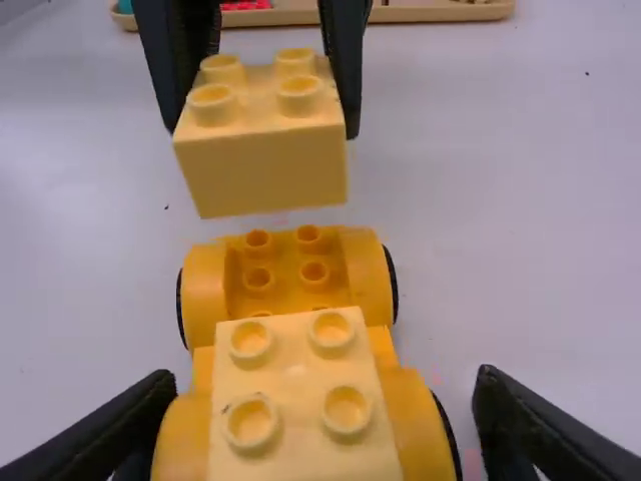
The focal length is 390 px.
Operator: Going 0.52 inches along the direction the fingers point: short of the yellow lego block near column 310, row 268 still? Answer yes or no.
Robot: Yes
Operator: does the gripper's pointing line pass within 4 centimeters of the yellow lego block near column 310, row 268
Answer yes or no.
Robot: Yes
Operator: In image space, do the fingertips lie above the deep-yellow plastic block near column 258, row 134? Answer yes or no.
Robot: No.
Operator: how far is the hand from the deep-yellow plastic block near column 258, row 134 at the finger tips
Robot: About 61 millimeters from the deep-yellow plastic block near column 258, row 134.
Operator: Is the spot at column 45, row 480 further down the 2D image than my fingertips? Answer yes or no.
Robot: Yes.
